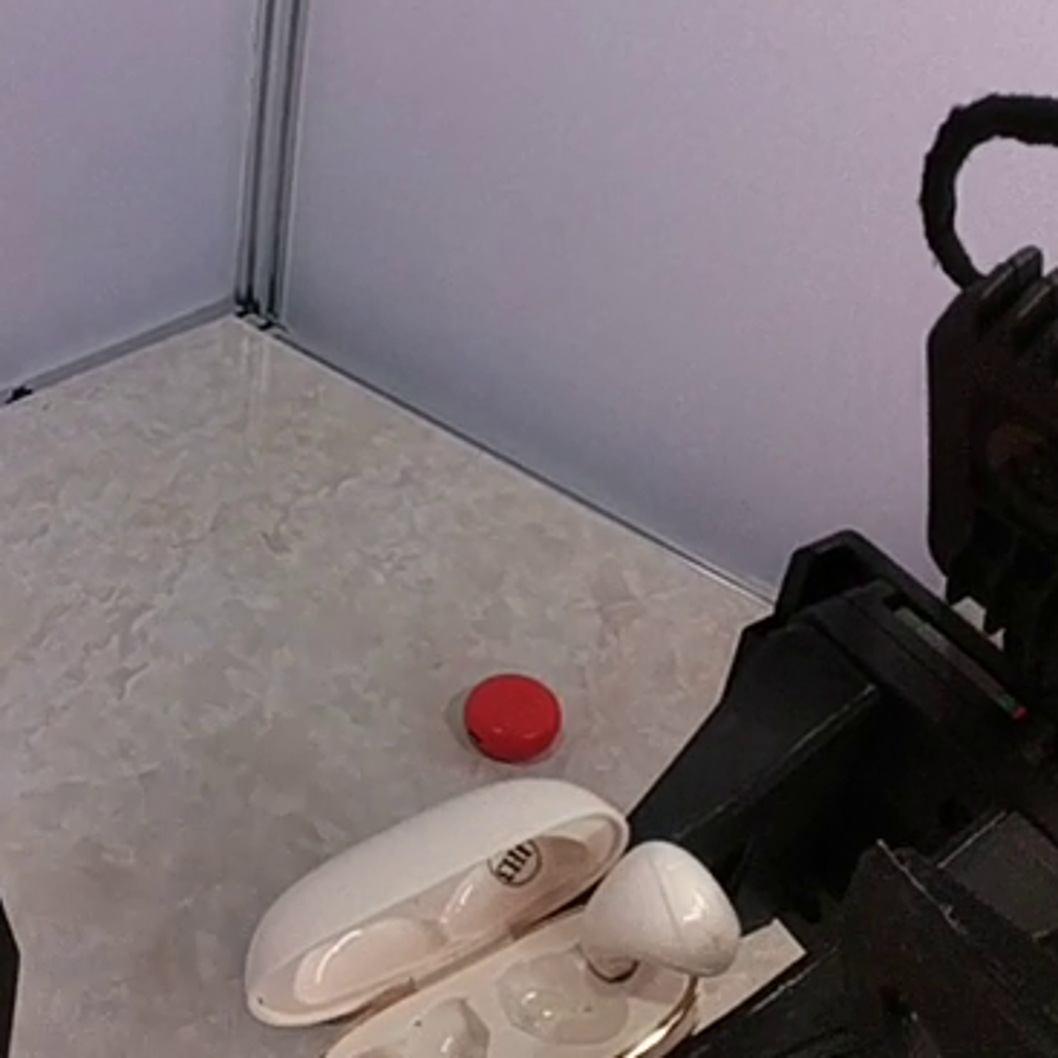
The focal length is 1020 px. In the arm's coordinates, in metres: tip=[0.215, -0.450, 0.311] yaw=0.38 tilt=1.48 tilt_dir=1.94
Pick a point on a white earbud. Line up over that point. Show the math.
White earbud: pixel (658, 912)
Spot straight below the gripper: (385, 1044)
Error right in the picture ≈ 0.027 m
Error up in the picture ≈ 0.005 m
Picture right, in the arm's axes = (cos(yaw), sin(yaw)) = (cos(0.38), sin(0.38)) = (0.929, 0.371)
Picture up, in the arm's axes = (-sin(yaw), cos(yaw)) = (-0.371, 0.929)
Move = error right * picture right + error up * picture up = 0.027 * (0.929, 0.371) + 0.005 * (-0.371, 0.929) = (0.023, 0.015) m
Target = tip + move = (0.215, -0.450) + (0.023, 0.015) = (0.238, -0.435) m
Length of the move = sqrt(0.023^2 + 0.015^2) = 0.027 m
Lined up before moving (within 0.02 m)? 0.027 >= 0.02, so no
